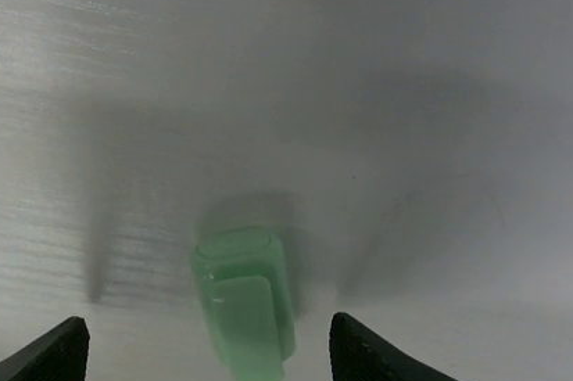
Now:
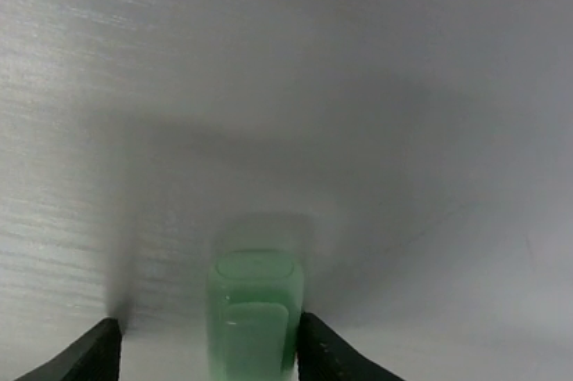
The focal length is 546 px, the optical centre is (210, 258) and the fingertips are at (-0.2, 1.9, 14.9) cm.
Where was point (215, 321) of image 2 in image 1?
[202, 299]
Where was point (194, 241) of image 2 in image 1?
[179, 220]
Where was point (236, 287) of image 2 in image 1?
[218, 265]
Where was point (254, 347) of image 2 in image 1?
[242, 321]
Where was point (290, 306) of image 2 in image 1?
[272, 278]
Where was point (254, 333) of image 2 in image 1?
[241, 308]
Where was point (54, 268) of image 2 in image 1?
[44, 248]
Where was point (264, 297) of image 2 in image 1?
[246, 271]
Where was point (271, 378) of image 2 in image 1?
[264, 353]
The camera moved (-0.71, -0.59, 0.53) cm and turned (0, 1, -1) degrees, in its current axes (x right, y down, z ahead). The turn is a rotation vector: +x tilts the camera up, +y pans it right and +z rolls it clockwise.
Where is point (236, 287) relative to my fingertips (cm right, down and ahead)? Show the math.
Match in image 1: (218, 265)
Lens distortion: small
Corrected for the turn = (218, 265) rotated by (0, -1, 1) degrees = (208, 265)
Shift in x = 208 - 236 = -28 px
Pixels from centre = 208 - 210 = -2 px
Depth = (focal length × move right - pixels from centre × move ahead) / shift = (546 × (-0.71) - (-2) × 0.53) / (-28) = (-387.66 - (-1.06)) / (-28) = -386.6 / (-28) = 13.8 cm
Right of the camera = (x - centre x) × depth / focal length = (236 - 210) × 13.8 / 546 = 0.7 cm
Down from the camera = (y - centre y) × depth / focal length = (287 - 258) × 13.8 / 546 = 0.7 cm
Offset = (right, down, depth) - fingertips = (0.7, 0.7, 13.8) - (-0.2, 1.9, 14.9) = (0.9, -1.2, -1.1) cm
Would closing now pinch that exact spot? maybe
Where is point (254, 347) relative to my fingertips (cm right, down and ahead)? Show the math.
Match in image 1: (242, 321)
Lens distortion: small
Corrected for the turn = (242, 321) rotated by (0, -1, 1) degrees = (231, 321)
Shift in y = 321 - 347 = -26 px
Pixels from centre = 321 - 258 = 63 px
Depth = (focal length × move down - pixels from centre × move ahead) / shift = (546 × (-0.59) - 63 × 0.53) / (-26) = (-322.14 - 33.39) / (-26) = -355.53 / (-26) = 13.7 cm
Right of the camera = (x - centre x) × depth / focal length = (254 - 210) × 13.7 / 546 = 1.1 cm
Down from the camera = (y - centre y) × depth / focal length = (347 - 258) × 13.7 / 546 = 2.2 cm
Offset = (right, down, depth) - fingertips = (1.1, 2.2, 13.7) - (-0.2, 1.9, 14.9) = (1.3, 0.3, -1.2) cm
Would closing now pinch that exact spot? yes
